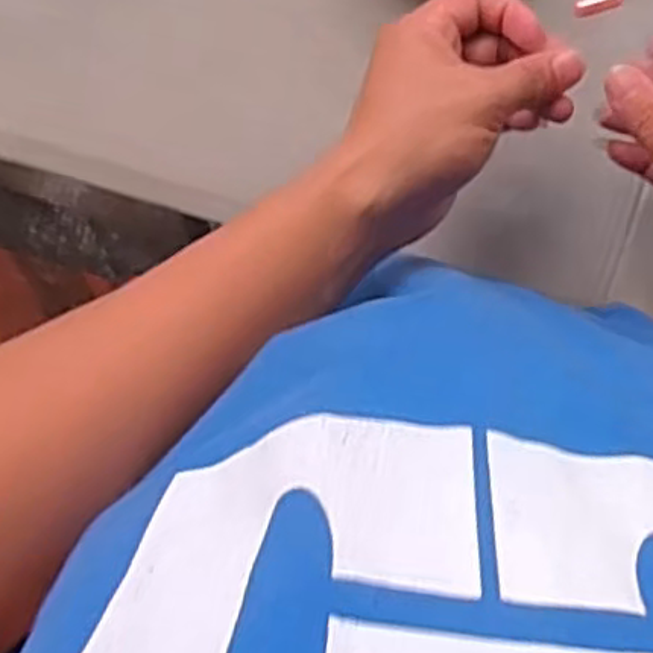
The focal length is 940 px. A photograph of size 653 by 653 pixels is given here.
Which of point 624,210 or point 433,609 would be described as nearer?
point 433,609

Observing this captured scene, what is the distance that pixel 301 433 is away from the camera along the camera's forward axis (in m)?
0.272

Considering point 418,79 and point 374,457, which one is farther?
point 418,79

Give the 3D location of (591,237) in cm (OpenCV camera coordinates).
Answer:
(14.7, -4.9, 50.6)

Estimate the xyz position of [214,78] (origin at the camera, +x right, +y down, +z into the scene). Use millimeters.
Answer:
(-62, -138, 519)

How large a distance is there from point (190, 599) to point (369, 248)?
18.6 cm

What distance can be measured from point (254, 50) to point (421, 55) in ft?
0.498

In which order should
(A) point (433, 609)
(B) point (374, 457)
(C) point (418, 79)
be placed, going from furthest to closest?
(C) point (418, 79)
(B) point (374, 457)
(A) point (433, 609)

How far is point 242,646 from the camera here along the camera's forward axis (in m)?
0.213

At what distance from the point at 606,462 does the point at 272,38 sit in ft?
1.092

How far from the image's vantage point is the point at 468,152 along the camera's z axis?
1.245ft

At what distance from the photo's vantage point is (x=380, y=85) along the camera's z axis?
0.397m

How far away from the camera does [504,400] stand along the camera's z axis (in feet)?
0.958

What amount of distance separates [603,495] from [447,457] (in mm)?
44

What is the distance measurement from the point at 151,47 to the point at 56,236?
32.77 inches

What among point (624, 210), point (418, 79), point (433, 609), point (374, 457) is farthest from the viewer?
point (624, 210)

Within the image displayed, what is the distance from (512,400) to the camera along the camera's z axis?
0.292m

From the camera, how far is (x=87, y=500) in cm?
33.0

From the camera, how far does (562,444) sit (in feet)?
0.899

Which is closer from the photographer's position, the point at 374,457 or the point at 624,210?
the point at 374,457

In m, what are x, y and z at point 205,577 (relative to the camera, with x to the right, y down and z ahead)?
(-0.027, 0.057, 0.236)

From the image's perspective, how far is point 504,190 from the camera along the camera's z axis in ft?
1.667

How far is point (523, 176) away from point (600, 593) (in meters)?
0.315
